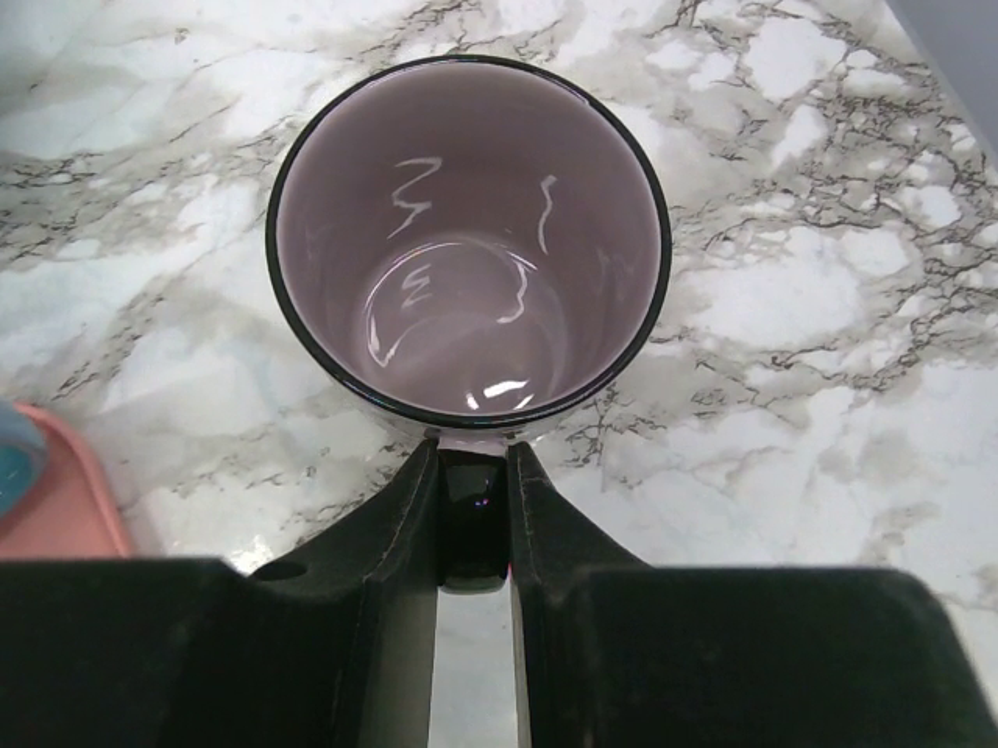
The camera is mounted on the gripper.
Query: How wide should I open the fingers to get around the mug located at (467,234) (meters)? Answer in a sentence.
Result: Width-wise, the mug located at (467,234) comes in at 0.087 m.
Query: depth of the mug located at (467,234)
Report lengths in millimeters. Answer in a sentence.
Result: In camera coordinates, the mug located at (467,234) has a depth of 182 mm.
